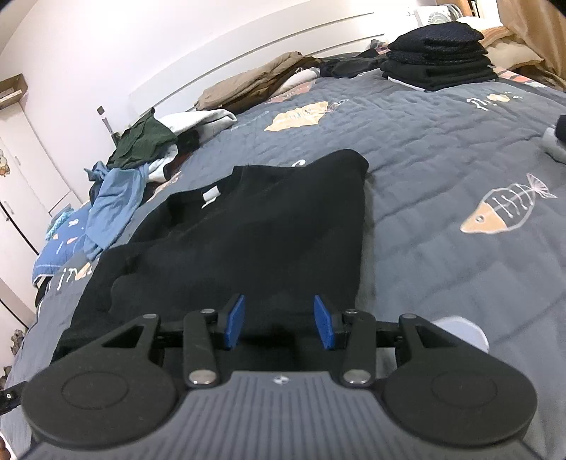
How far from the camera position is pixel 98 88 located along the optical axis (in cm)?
138.4

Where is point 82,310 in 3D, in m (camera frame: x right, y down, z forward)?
(-0.351, 0.130, 0.356)

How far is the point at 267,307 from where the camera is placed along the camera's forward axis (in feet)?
0.602

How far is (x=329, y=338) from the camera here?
0.093 metres

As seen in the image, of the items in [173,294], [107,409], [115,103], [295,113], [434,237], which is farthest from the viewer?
[115,103]

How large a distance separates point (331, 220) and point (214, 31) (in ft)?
5.435

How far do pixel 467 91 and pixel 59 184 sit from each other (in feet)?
9.125

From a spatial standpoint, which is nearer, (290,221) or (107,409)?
(107,409)

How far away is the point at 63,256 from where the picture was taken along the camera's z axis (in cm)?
74.7

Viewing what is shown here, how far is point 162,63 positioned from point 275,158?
1.490m

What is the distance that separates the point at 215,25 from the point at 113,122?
1044mm

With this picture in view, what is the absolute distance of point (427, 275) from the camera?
0.632 feet

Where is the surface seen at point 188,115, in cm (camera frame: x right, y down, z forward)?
(-37.5, -49.8, 95.1)

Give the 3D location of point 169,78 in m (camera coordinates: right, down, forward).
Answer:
(-0.724, -1.034, 1.378)

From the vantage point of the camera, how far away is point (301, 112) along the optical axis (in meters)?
0.738

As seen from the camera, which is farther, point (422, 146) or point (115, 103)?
point (115, 103)

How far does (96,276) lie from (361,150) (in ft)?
1.763

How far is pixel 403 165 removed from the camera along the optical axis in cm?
31.3

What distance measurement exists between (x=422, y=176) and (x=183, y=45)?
5.610 feet

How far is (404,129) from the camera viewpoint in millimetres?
383

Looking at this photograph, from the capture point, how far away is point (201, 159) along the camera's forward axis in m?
0.814

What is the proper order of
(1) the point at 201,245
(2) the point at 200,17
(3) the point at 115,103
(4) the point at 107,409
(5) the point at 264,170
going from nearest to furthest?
(4) the point at 107,409, (1) the point at 201,245, (5) the point at 264,170, (2) the point at 200,17, (3) the point at 115,103

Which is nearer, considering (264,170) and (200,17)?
(264,170)
